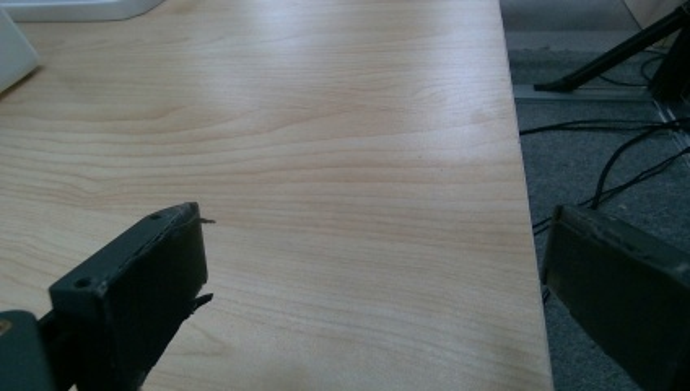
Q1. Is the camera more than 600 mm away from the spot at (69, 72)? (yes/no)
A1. No

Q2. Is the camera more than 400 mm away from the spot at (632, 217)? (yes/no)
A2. Yes

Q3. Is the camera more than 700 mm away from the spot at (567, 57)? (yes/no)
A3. Yes

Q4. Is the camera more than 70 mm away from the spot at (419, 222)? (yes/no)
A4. Yes

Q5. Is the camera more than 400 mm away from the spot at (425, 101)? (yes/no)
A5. No

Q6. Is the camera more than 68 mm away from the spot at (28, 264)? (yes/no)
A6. Yes

